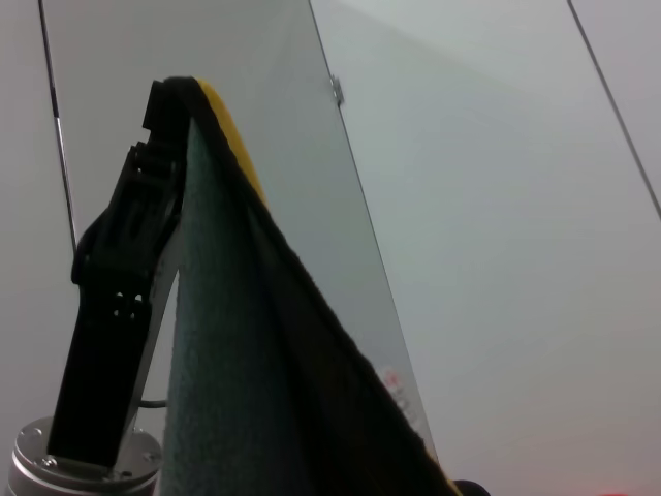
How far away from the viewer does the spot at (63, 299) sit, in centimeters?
73 cm
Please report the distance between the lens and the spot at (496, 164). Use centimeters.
74 cm
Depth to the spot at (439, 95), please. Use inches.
32 in
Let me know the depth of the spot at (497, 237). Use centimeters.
75 cm
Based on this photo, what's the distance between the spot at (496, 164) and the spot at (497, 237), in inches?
3 in
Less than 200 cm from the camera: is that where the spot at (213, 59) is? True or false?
True
